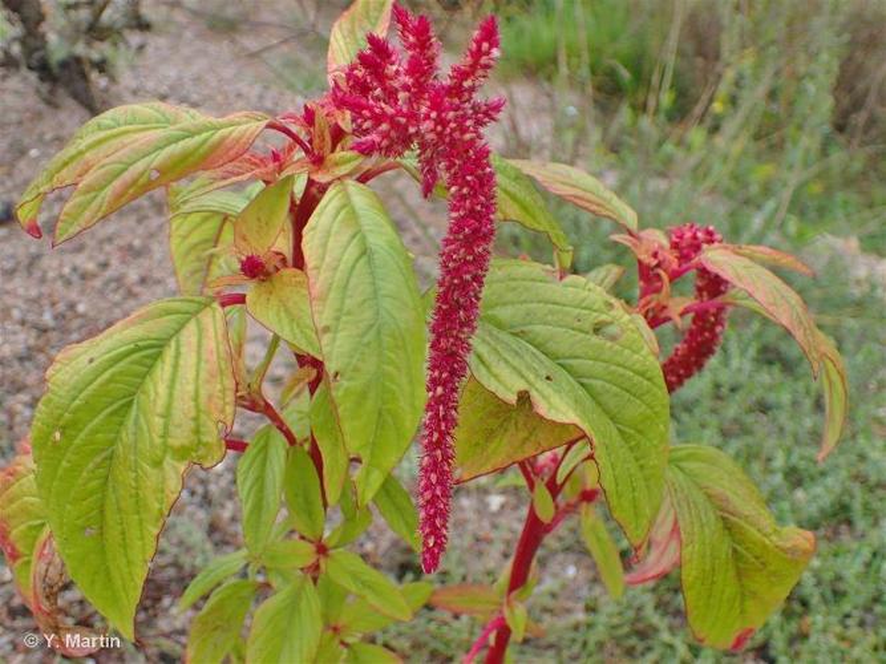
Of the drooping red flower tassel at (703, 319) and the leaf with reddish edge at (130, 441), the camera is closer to the leaf with reddish edge.
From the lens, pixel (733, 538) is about 70 centimeters away.
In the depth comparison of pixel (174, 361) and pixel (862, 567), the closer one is pixel (174, 361).
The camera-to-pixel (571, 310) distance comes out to 60 centimeters.
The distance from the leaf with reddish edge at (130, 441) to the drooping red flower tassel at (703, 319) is 29 centimeters.
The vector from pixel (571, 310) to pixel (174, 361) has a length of 16 centimeters.
